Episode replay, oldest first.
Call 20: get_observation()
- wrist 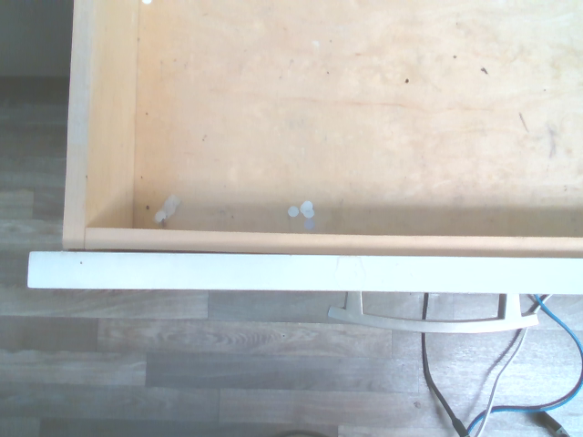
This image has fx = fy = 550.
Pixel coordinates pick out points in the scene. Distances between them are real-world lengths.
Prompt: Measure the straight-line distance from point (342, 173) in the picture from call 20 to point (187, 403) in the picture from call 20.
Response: 82.9 centimetres

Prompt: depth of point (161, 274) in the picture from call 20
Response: 30.1 centimetres

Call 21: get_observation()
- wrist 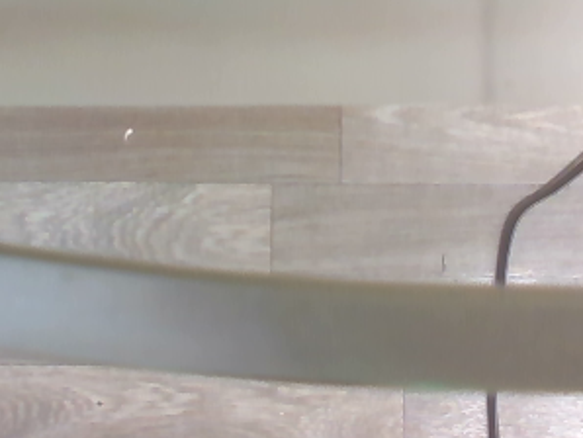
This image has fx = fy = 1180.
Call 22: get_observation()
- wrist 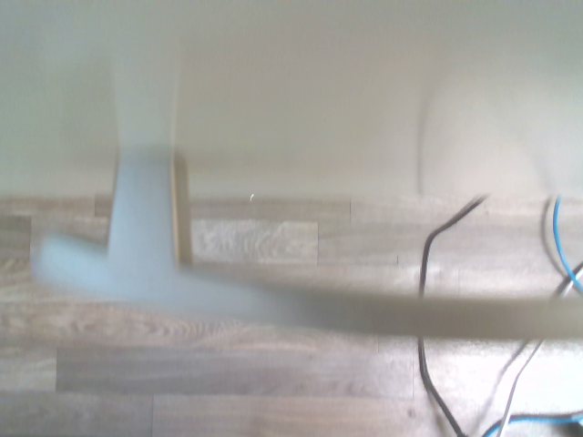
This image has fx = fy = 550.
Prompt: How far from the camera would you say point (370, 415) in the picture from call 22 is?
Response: 83.2 centimetres

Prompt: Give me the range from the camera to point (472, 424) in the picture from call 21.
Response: 85.1 centimetres

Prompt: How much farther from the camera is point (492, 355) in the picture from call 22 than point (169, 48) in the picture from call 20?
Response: 42.0 centimetres

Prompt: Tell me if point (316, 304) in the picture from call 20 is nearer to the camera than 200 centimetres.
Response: yes

